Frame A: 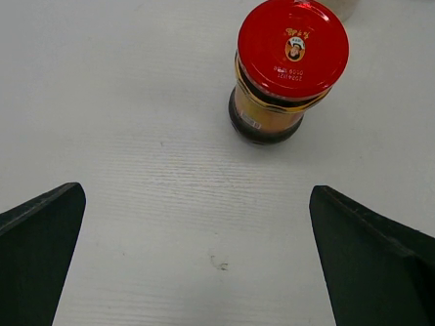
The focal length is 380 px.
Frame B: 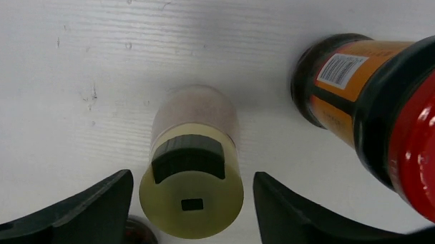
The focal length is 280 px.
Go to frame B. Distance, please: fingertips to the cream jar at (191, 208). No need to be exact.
1 in.
